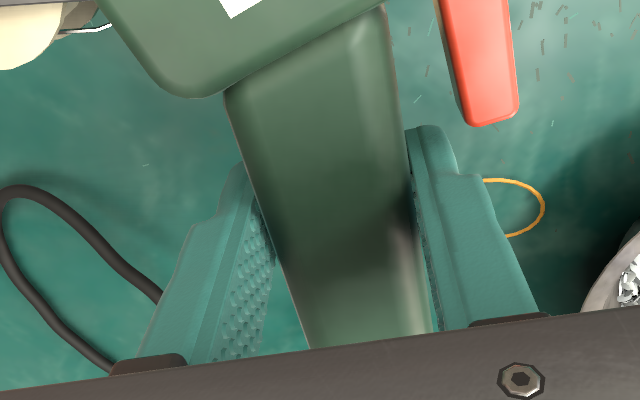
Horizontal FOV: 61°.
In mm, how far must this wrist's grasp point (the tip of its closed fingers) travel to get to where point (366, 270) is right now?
33

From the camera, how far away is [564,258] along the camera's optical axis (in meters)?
0.253

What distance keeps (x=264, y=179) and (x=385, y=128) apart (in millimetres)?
29

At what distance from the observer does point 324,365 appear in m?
0.065

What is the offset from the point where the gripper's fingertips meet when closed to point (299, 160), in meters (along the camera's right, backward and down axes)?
(-0.010, 0.037, -0.001)

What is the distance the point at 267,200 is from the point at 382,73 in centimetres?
3.9

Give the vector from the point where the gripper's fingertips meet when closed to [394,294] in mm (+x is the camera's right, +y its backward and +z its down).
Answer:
(13, 18, 31)

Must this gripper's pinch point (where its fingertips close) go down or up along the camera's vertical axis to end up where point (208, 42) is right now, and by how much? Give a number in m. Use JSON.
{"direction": "up", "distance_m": 0.022}

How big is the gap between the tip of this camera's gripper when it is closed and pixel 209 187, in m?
0.104

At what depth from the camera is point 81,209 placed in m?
0.250

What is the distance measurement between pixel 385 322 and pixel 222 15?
0.277 feet

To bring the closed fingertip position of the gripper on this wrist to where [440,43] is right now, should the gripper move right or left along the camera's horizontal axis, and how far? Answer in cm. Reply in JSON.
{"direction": "right", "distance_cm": 3.9}

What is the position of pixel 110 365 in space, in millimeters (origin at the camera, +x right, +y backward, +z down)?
(-115, -298, 91)

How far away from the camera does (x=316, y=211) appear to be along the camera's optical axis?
0.122 meters

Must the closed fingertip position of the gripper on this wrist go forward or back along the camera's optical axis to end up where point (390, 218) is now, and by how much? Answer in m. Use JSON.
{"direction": "back", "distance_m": 0.028}

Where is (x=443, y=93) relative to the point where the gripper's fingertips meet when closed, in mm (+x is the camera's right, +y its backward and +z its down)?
(43, -61, -35)

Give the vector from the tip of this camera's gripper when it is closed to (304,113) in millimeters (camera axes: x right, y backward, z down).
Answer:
(-9, 43, -10)

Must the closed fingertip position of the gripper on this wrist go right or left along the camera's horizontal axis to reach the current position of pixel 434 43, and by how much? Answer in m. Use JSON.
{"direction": "right", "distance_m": 0.037}

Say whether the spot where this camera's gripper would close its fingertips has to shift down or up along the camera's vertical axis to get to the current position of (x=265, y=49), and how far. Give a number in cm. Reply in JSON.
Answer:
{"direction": "up", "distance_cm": 2.1}

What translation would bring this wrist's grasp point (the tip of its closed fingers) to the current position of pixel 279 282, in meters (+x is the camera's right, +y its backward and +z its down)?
(-0.026, -0.116, 0.048)
